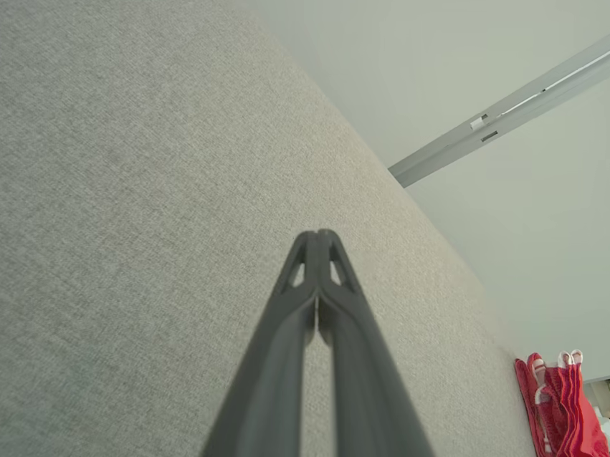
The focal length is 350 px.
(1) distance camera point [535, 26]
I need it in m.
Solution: 0.599 m from the camera.
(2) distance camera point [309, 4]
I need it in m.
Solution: 0.645 m from the camera.
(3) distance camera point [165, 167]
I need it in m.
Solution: 0.206 m from the camera.
